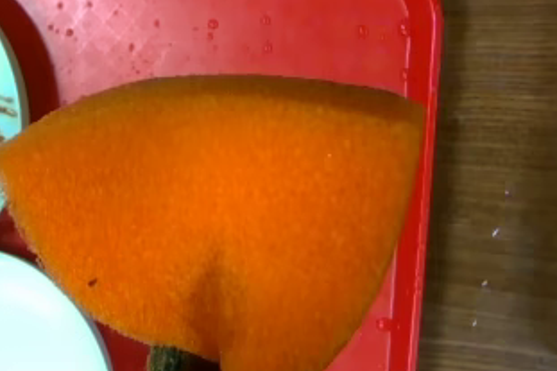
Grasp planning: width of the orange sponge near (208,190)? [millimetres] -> About 48 millimetres across.
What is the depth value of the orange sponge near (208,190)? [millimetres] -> Roughly 77 millimetres.
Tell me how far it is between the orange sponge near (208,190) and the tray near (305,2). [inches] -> approx 9.0 inches
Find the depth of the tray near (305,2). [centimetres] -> Somewhere near 29.0 centimetres.
